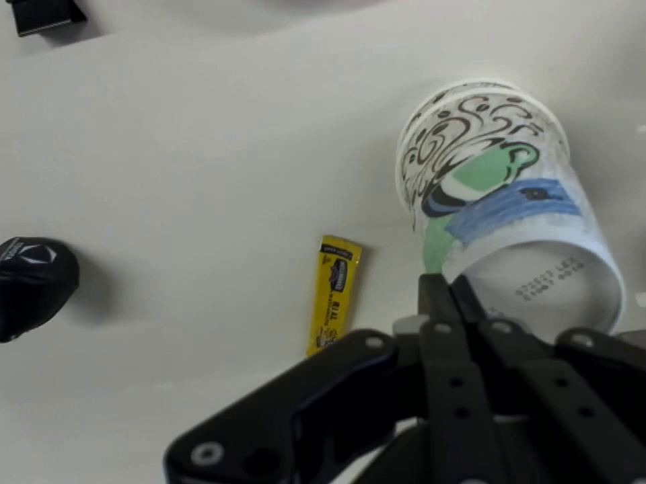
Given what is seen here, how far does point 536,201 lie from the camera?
0.528 feet

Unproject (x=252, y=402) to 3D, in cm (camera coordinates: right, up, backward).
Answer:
(-1.4, -3.2, -10.0)

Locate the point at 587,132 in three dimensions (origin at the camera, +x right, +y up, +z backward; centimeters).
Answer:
(14.6, 6.1, -26.4)

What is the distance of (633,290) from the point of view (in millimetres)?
312

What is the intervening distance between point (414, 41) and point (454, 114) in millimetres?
58

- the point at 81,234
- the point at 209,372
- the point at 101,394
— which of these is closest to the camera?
the point at 81,234

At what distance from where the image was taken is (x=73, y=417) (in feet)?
1.521

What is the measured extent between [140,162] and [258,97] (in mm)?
88

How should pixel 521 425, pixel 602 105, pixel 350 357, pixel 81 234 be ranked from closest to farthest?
pixel 521 425
pixel 350 357
pixel 602 105
pixel 81 234

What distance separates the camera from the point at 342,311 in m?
0.341

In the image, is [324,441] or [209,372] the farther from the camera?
[209,372]

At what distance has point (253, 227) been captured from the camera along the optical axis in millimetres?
327

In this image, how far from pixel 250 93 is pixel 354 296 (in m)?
0.151

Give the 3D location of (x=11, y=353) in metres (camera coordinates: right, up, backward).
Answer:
(-0.257, -0.092, -0.428)

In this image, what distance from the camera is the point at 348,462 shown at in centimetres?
11.4

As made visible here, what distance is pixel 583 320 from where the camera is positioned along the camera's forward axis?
168mm

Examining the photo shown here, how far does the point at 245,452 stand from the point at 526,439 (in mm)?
51

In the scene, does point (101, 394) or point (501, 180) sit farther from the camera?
point (101, 394)

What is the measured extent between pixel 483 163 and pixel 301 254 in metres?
0.170

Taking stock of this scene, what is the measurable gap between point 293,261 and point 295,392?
237 millimetres

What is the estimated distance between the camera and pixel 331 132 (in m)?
0.285

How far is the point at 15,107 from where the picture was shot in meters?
0.308
